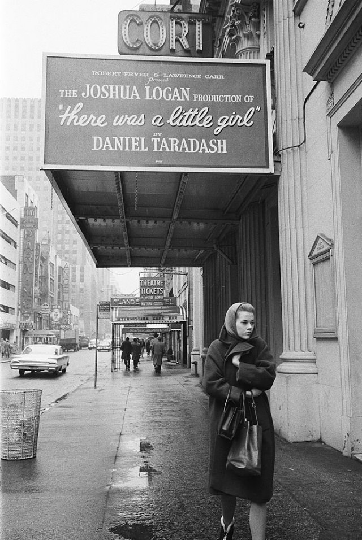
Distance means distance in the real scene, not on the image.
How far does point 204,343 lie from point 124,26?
10.1m

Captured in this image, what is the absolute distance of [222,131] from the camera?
28.1ft

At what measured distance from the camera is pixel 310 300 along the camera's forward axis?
8133mm

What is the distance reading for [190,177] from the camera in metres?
9.71

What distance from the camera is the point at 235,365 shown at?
3.62 meters

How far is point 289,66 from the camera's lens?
347 inches

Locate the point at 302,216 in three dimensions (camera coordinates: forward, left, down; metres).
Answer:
(8.35, -1.94, -0.86)

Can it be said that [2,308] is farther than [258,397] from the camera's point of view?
Yes

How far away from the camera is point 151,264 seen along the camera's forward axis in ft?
60.0

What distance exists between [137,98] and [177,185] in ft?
7.08

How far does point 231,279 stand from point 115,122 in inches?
245

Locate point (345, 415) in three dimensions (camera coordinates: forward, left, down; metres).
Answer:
(6.70, -2.11, 1.87)

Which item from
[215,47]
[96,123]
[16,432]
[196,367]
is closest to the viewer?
[16,432]

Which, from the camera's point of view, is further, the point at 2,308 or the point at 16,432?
the point at 2,308

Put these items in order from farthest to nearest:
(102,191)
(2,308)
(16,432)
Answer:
(2,308) > (102,191) > (16,432)

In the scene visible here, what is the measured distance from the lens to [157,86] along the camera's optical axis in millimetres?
8578

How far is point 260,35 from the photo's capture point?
421 inches

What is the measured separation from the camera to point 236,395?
3541 mm

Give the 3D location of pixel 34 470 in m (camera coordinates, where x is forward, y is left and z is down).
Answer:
(6.33, 1.78, 2.44)

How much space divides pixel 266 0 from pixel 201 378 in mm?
11381

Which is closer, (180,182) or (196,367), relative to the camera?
(180,182)

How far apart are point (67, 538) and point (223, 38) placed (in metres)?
11.9

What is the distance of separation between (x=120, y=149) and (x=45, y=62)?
73.2 inches
